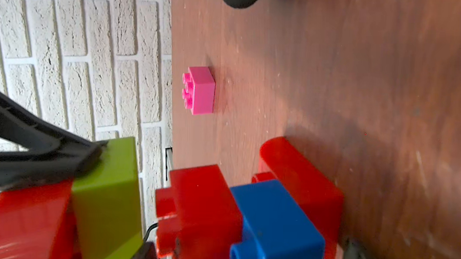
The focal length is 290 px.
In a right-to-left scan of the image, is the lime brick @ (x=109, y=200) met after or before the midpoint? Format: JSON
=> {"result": "after"}
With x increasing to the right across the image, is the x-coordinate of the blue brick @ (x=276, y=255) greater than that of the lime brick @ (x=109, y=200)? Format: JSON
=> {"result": "yes"}
